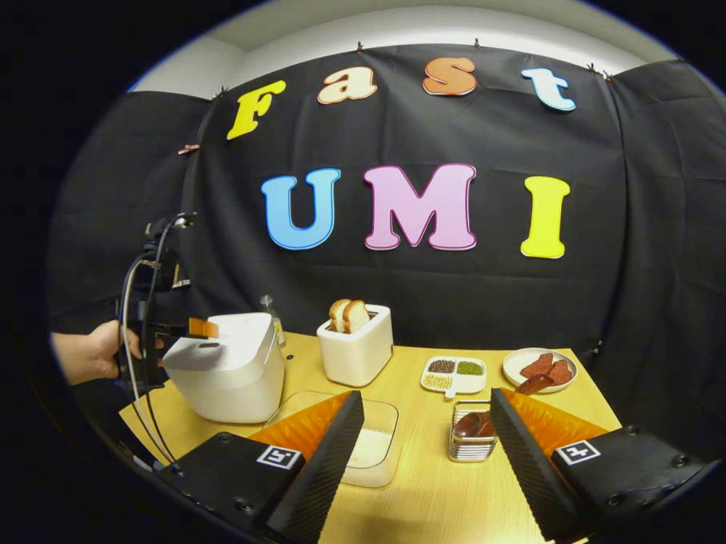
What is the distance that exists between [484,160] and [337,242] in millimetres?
574

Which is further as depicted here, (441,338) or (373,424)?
(441,338)

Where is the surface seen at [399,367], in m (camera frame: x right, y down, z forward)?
(0.090, 0.293, 0.649)

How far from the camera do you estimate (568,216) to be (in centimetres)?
64.1

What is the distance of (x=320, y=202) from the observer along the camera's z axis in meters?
0.839

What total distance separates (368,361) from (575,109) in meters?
1.259

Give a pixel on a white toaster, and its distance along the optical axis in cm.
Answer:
(355,346), 55.1 cm

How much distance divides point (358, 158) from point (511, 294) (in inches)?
28.60

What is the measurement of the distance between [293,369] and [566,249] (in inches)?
38.47

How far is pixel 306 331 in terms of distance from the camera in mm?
963

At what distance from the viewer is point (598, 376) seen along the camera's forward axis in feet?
2.059

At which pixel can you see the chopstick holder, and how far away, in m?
[471, 435], 0.287 m

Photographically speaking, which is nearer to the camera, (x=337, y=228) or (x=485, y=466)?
(x=485, y=466)

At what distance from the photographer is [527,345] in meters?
0.760

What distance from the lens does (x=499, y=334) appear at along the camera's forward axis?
778mm

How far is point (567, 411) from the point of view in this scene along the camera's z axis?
0.325m

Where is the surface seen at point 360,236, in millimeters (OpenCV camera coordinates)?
(-10, -131, 836)

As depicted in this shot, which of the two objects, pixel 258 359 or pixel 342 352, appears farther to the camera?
pixel 342 352

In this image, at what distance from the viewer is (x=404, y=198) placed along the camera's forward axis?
77.5 centimetres
